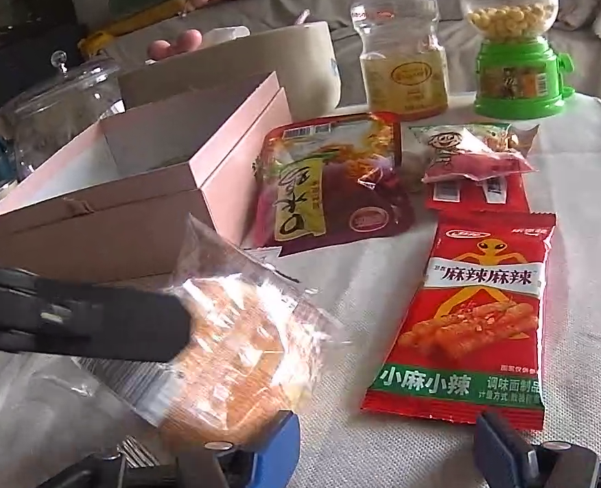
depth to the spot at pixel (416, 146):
32 cm
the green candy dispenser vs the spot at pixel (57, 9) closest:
The green candy dispenser
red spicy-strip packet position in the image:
(474, 318)
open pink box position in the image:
(138, 208)
